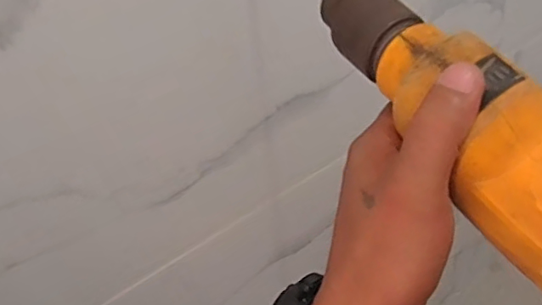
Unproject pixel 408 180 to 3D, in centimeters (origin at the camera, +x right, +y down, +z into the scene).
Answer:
(5.5, 1.1, 22.1)

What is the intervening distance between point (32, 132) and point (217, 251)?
0.755ft

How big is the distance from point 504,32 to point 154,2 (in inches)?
14.87

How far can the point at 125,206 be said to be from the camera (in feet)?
1.540

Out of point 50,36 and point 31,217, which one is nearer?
point 50,36

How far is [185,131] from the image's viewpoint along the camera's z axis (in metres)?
0.459

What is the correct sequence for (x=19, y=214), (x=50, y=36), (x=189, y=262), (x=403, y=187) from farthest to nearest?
(x=189, y=262) → (x=19, y=214) → (x=50, y=36) → (x=403, y=187)

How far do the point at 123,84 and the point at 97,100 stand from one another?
0.064ft

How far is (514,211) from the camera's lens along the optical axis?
8.59 inches

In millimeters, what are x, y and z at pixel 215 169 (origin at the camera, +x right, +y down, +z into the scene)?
(-42, 16, 495)

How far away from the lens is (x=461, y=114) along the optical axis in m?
0.218

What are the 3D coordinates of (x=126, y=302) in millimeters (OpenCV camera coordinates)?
(-129, 141, 558)

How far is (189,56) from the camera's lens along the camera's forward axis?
0.425m

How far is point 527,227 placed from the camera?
0.214m

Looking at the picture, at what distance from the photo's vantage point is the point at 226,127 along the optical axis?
0.478 metres

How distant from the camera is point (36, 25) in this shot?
1.170 feet

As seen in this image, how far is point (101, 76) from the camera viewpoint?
396 mm

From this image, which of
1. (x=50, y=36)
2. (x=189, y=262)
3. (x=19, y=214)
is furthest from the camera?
(x=189, y=262)

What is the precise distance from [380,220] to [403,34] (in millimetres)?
92

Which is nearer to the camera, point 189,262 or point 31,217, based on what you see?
point 31,217

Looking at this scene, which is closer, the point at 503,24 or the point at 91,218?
the point at 91,218

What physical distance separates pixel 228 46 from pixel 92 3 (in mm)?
99

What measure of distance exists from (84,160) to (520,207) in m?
0.311
